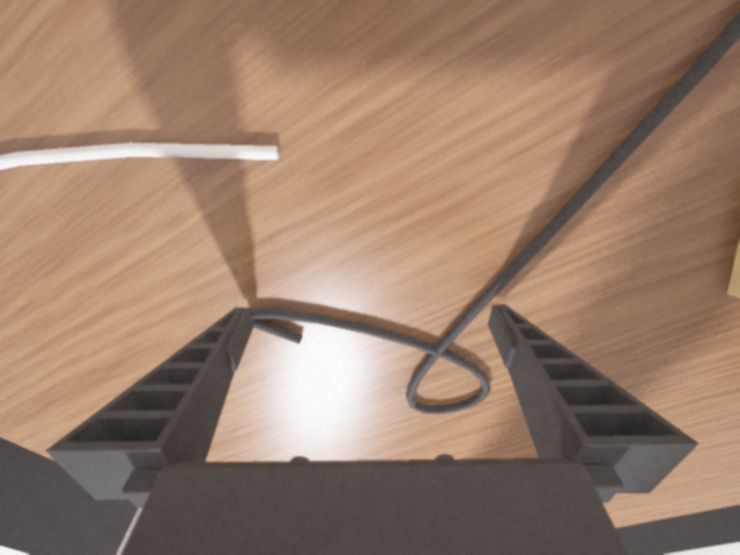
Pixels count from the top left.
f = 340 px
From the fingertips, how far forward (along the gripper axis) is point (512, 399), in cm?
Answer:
0.8 centimetres.
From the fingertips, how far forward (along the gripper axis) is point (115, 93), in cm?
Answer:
0.6 centimetres.
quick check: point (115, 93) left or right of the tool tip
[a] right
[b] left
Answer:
b
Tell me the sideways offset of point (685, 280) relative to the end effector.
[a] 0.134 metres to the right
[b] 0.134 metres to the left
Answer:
a
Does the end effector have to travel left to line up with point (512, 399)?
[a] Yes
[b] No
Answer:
b
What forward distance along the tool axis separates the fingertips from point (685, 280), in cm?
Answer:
0.7 centimetres.
